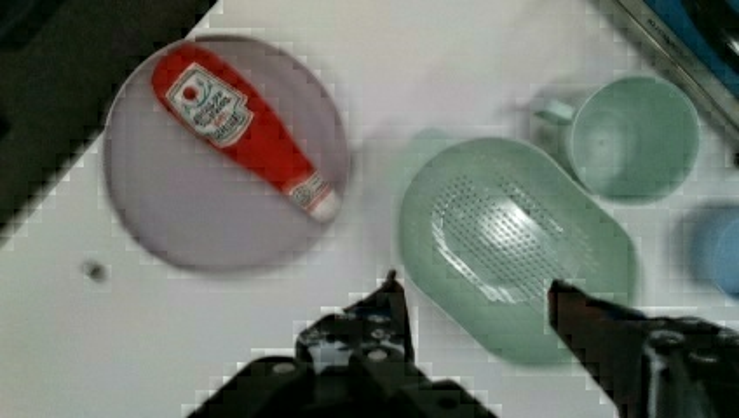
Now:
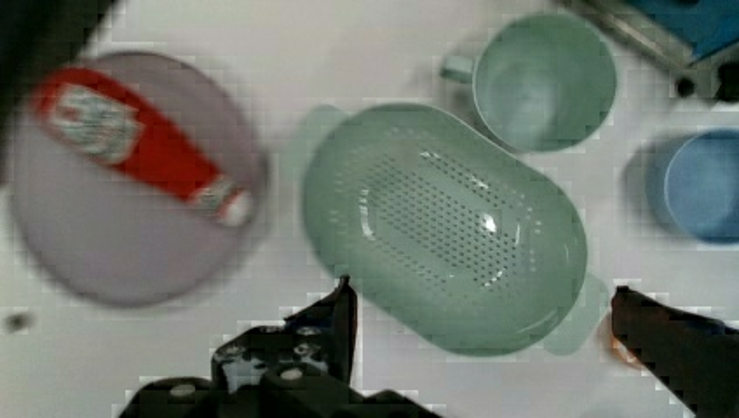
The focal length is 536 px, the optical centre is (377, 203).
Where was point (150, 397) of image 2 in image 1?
on the gripper
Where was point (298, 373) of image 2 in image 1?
on the gripper
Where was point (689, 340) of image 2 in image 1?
on the gripper
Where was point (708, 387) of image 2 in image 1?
on the gripper
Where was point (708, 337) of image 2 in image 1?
on the gripper
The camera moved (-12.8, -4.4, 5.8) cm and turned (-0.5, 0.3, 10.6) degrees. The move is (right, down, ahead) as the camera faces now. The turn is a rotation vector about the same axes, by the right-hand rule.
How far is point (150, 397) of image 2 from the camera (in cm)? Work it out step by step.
Match in image 1: it moves with the camera, so can't triangulate
Depth by eye ≈ 9.4 cm
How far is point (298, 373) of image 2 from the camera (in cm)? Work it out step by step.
Match in image 1: it moves with the camera, so can't triangulate
Depth by eye ≈ 10.1 cm
